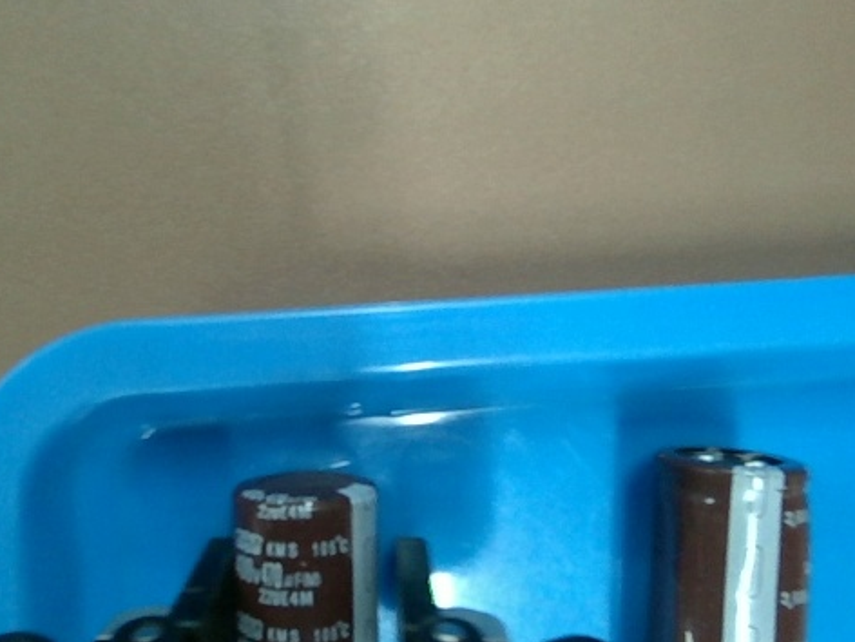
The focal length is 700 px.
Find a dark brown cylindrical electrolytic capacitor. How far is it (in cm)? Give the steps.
Pixel: (307, 525)
Opposite edges: (237, 606), (375, 605)
Size in the image = √((375 - 237)² + (606 - 605)²) = 138 px
True size ≈ 2.7 cm
Depth = focal length · true size / size in the image = 700 · 2.7 / 138 = 13.7 cm
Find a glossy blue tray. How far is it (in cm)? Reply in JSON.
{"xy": [508, 421], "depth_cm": 16.1}
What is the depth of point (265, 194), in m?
0.158
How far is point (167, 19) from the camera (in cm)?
15.5
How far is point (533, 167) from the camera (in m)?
0.163
